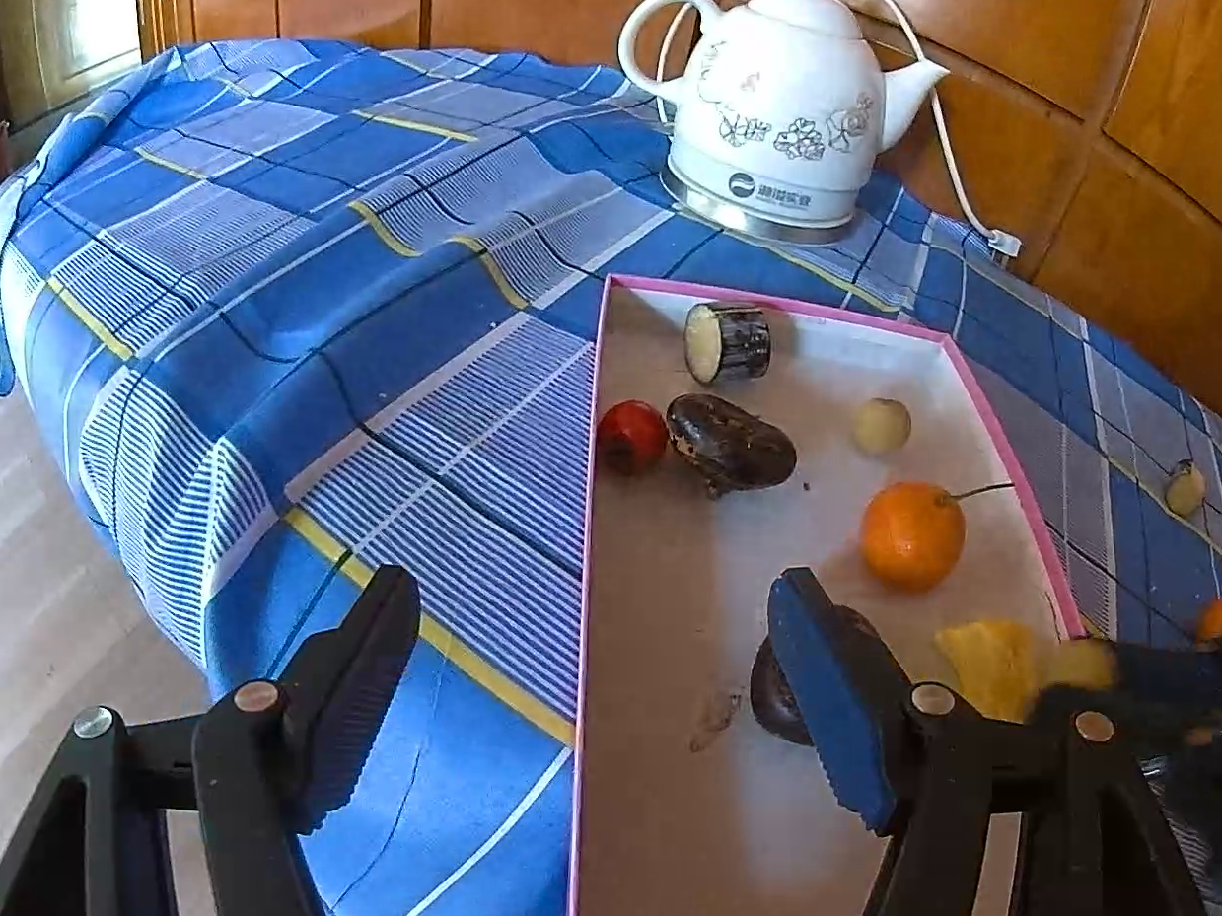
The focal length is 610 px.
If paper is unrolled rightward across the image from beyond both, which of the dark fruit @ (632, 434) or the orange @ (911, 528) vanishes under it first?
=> the dark fruit
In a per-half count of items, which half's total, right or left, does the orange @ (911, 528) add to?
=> right
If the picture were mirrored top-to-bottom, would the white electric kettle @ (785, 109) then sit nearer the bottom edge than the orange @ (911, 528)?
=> yes
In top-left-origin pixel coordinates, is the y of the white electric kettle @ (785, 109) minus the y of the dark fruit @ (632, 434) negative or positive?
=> negative
